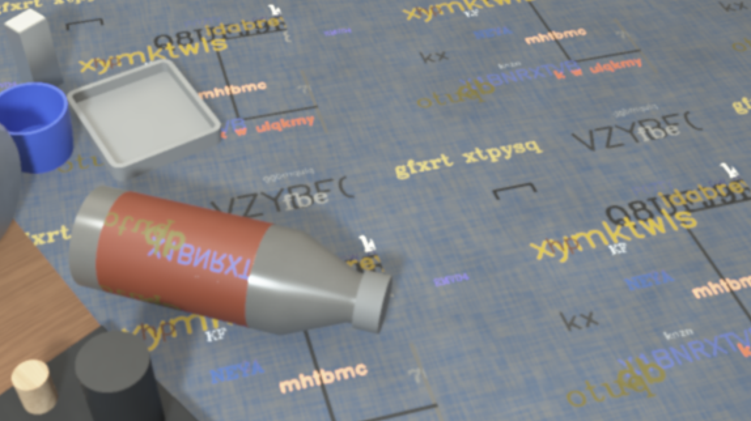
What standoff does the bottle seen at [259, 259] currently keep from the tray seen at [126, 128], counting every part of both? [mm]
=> 45 millimetres
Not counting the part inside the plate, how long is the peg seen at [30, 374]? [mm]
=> 21 millimetres
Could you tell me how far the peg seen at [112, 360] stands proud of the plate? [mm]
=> 55 millimetres
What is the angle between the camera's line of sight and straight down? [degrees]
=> 43 deg
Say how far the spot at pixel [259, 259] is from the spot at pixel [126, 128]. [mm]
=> 184 millimetres
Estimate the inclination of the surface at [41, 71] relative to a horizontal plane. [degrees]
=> 90 deg
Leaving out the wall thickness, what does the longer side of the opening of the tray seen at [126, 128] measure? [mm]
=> 75 millimetres
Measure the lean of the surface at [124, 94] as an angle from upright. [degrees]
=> 90 deg
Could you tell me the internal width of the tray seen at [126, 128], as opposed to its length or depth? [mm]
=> 67 millimetres
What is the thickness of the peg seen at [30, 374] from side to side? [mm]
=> 17 millimetres
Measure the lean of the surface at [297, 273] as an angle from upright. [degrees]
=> 55 deg
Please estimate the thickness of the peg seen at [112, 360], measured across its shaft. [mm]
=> 32 millimetres
